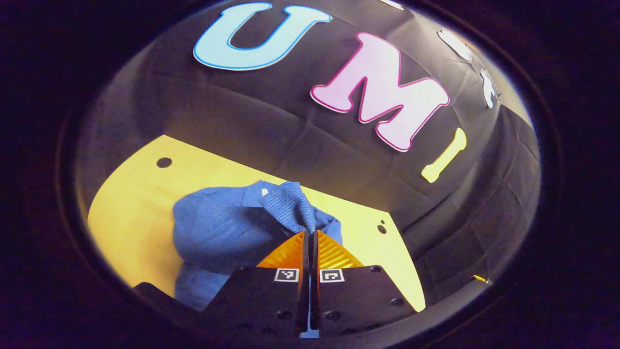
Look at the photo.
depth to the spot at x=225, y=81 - 29.4 centimetres
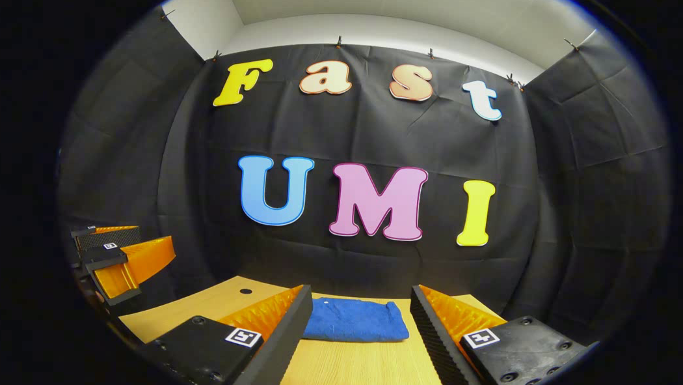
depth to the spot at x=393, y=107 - 83.2 centimetres
